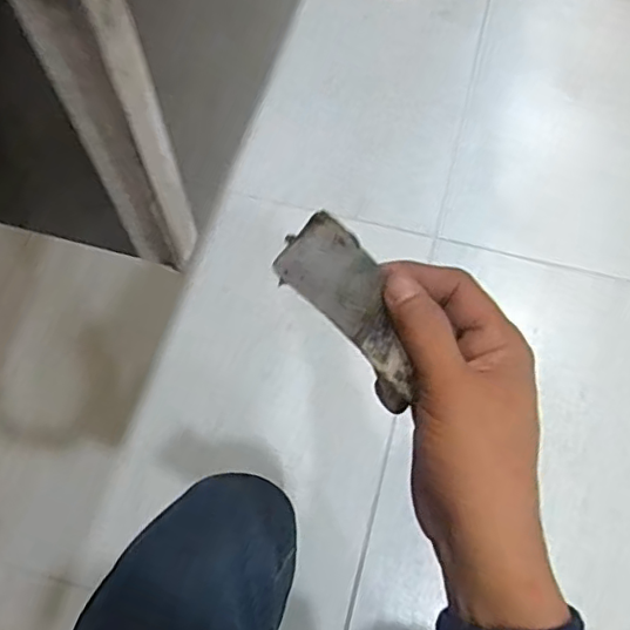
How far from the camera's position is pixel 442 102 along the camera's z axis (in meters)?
1.144

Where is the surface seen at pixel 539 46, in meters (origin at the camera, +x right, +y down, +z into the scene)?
(0.397, -0.475, 1.180)

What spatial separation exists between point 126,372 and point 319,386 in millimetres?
276

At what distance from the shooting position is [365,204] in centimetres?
105.4

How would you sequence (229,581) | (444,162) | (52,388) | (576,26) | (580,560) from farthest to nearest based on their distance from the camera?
(576,26) > (444,162) > (52,388) > (580,560) > (229,581)

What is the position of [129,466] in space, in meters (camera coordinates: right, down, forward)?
(-0.246, 0.202, 0.886)

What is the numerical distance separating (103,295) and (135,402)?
7.24 inches

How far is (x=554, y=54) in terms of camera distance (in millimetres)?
1172

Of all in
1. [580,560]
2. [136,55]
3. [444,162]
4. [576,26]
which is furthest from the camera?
[576,26]

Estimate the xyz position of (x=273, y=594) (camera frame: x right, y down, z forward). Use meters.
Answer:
(-0.037, 0.253, 0.600)

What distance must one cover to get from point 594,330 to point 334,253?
2.546 ft

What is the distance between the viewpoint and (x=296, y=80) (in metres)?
1.150

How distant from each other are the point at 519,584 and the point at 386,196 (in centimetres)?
83.2

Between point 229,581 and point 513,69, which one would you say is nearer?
point 229,581

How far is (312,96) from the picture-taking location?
3.754 ft

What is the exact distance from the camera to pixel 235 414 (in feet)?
2.974

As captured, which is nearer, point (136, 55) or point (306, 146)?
point (136, 55)

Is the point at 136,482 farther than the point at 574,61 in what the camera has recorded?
No

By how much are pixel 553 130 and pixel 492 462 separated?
1.012 m

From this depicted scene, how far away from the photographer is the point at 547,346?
978mm

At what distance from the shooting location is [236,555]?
1.949 ft

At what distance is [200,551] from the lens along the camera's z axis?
0.598m

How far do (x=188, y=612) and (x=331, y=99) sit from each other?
0.864 m
